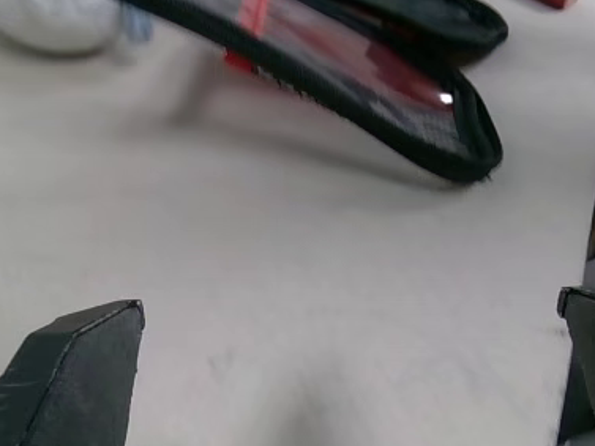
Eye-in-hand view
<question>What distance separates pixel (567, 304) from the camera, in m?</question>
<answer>0.107m</answer>
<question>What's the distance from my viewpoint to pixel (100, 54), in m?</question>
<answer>0.279m</answer>
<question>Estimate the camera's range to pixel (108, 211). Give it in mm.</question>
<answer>205mm</answer>
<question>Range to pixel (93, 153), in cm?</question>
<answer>22.8cm</answer>
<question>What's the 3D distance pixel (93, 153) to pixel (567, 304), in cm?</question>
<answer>17.6cm</answer>
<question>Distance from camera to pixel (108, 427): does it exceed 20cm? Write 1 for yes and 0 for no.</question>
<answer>0</answer>
